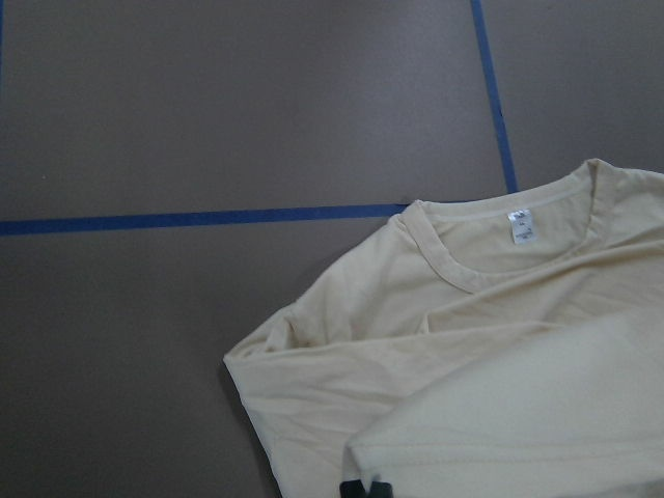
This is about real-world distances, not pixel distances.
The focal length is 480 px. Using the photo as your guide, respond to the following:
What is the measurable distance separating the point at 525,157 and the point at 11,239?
0.404m

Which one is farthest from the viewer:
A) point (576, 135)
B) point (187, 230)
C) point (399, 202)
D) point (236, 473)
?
point (576, 135)

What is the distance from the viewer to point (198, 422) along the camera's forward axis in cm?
33.1

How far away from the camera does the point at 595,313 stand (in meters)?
0.384

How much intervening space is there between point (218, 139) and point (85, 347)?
179 millimetres

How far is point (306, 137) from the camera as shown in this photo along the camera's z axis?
38.7 cm

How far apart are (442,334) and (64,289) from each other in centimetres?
27.3

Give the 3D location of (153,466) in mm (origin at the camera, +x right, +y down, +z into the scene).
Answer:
(-120, 143, 322)

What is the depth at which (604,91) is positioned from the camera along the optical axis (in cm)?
43.9

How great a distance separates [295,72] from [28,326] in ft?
0.902

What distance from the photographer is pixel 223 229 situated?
1.187 ft

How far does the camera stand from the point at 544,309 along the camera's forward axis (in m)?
0.372

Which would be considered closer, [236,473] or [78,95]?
[236,473]

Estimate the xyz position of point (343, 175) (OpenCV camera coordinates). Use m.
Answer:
(0.009, -0.061, 0.384)

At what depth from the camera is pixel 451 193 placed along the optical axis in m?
0.395

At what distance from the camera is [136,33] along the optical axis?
38.5 centimetres

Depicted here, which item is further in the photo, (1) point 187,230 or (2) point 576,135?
(2) point 576,135

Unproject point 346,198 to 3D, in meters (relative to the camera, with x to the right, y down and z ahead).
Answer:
(0.011, -0.042, 0.381)

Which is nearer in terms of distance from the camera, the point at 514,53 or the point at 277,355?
the point at 277,355

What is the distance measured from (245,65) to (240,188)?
0.344 ft

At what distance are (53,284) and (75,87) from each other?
0.502 feet

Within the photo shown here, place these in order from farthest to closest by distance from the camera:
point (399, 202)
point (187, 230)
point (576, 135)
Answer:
point (576, 135)
point (399, 202)
point (187, 230)

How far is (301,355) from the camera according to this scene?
348 mm
